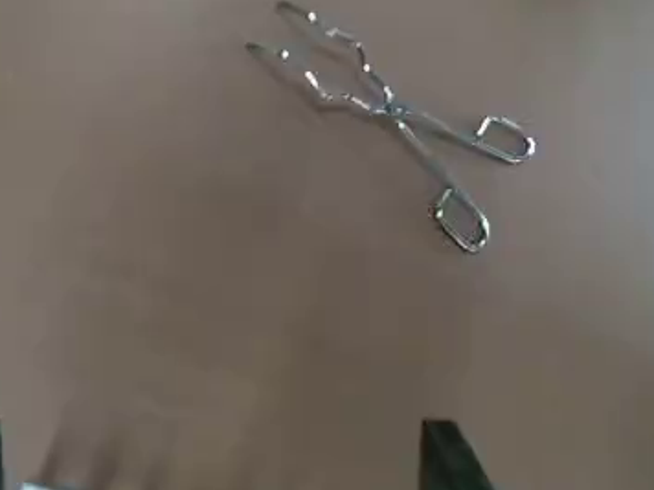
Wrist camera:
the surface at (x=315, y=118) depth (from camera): 52 cm
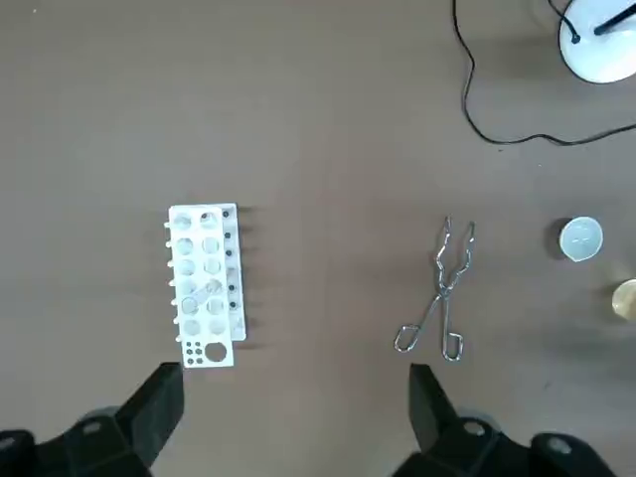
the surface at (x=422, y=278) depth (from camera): 61 cm
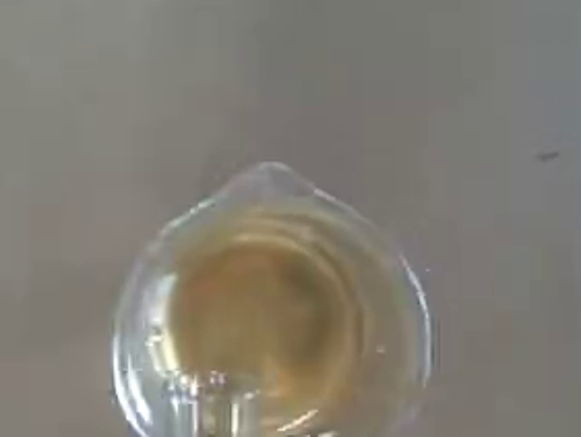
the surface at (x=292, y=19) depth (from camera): 30 cm
